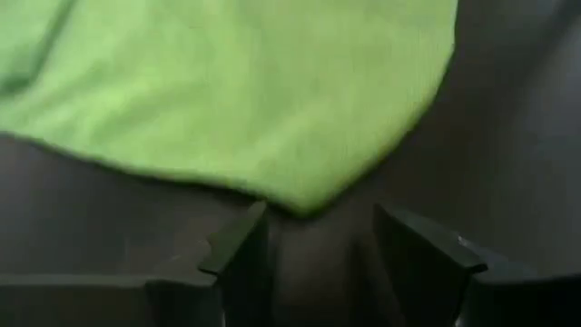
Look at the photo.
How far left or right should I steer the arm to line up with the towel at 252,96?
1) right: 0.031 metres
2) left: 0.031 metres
2) left: 0.031 metres

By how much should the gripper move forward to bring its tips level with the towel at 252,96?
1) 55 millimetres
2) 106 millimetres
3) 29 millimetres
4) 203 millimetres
1) 55 millimetres

